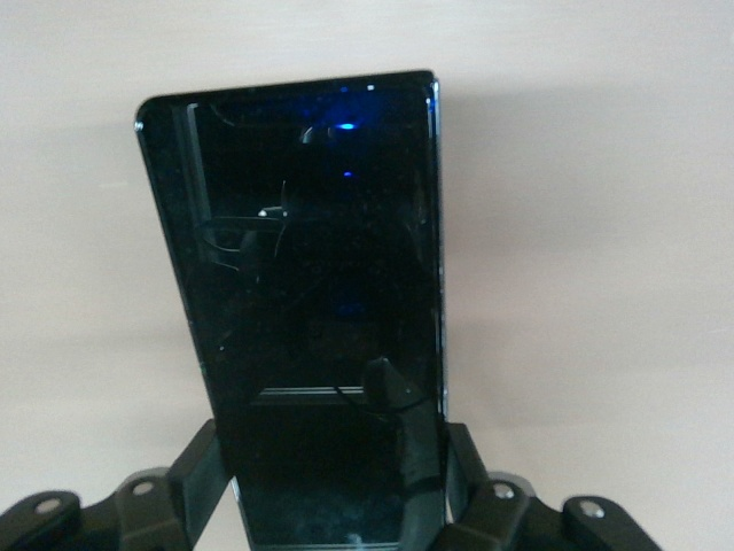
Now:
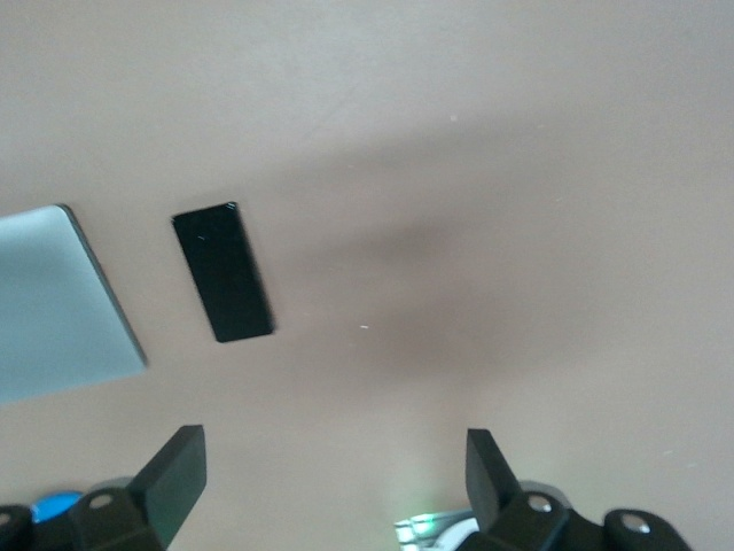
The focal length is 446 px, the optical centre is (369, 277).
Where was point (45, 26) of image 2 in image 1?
out of view
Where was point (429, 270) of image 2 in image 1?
[543, 391]
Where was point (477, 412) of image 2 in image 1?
out of view
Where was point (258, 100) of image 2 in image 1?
out of view
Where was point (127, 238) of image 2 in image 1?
out of view
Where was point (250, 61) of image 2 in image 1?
out of view
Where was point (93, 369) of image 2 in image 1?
out of view
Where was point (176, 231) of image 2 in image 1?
out of view
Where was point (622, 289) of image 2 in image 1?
out of view
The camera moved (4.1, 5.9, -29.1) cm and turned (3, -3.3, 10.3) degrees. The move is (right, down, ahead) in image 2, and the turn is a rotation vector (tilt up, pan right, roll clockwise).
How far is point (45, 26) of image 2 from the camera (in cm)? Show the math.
Same point in image 1: out of view, so can't triangulate
Depth by eye ≈ 40.3 cm
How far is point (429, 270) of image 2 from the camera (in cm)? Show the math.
Same point in image 1: (543, 391)
Lens distortion: small
Without the rotation = (543, 391) rotated by (-3, 3.3, -10.3) degrees = (596, 383)
Shift in x = 596 - 429 = 167 px
Pixels from centre = 596 - 369 = 227 px
Depth = (focal length · move right - pixels from centre · move ahead) / shift = (446 · 4.1 - 227 · (-29.1)) / 167 = (1828.6 - (-6605.7)) / 167 = 8434.3 / 167 = 50.5 cm
